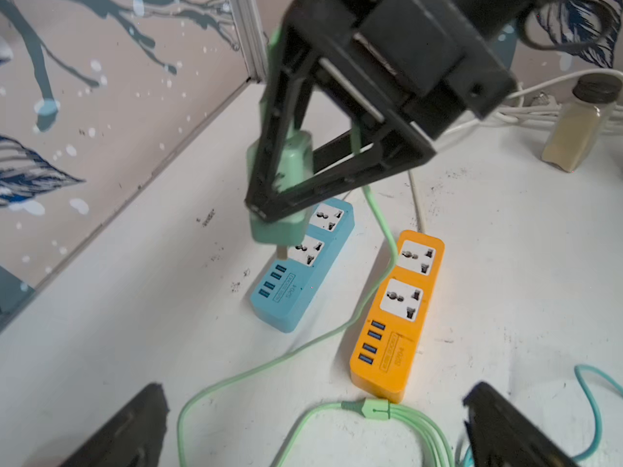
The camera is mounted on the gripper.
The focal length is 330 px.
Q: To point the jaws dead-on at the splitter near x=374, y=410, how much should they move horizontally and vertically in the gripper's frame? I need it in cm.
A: Go 5.0cm to the right and 17.9cm down.
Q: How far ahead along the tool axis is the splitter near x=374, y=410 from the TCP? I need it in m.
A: 0.114m forward.
